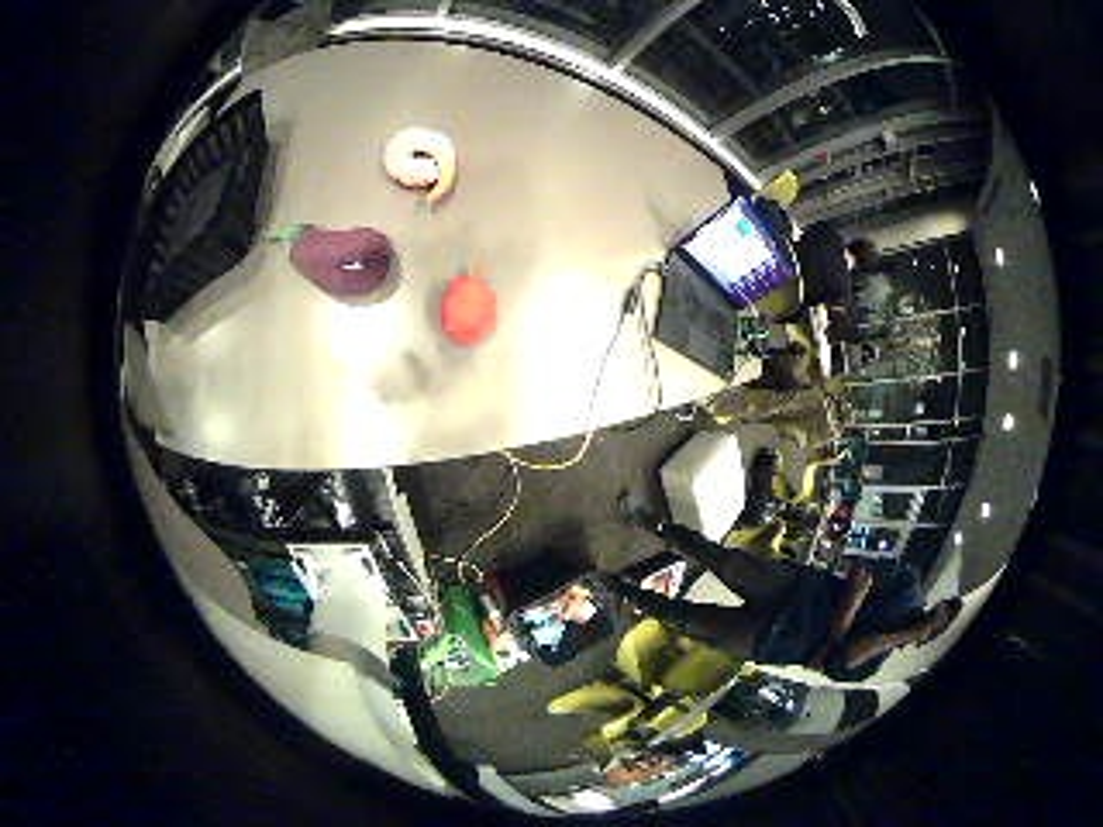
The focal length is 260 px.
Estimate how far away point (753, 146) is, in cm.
235.6
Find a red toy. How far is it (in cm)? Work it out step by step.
Location: (467, 308)
Edge pixels: (461, 342), (477, 278)
Size in pixels = √((477 - 461)² + (342 - 278)²) = 66 px
Real size ≈ 8.7 cm
Distance from the camera = focal length × real size / size in pixels = 260 × 8.7 / 66 = 34.3 cm
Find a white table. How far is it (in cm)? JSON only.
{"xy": [556, 208], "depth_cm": 46.7}
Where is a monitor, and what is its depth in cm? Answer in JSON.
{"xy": [735, 249], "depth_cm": 60.0}
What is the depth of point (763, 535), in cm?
179.3
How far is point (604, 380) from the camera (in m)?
0.488
